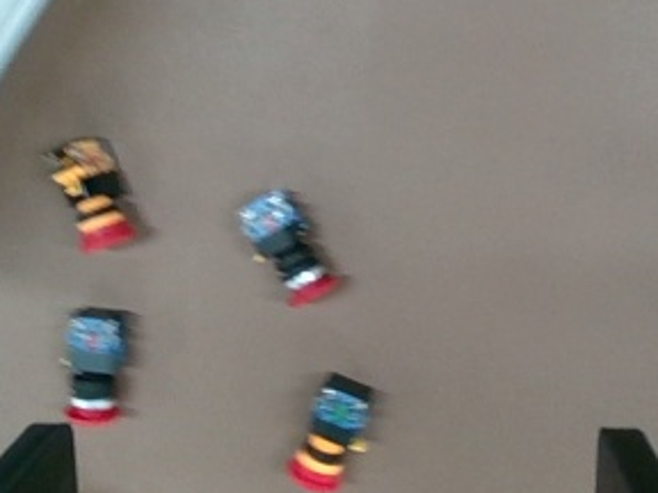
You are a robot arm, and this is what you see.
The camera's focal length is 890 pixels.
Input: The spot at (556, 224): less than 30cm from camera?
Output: No
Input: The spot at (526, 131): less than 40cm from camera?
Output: No
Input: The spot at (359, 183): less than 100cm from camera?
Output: Yes
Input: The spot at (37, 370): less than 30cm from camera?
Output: No
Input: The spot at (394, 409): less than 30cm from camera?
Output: No
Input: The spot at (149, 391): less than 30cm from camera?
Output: No
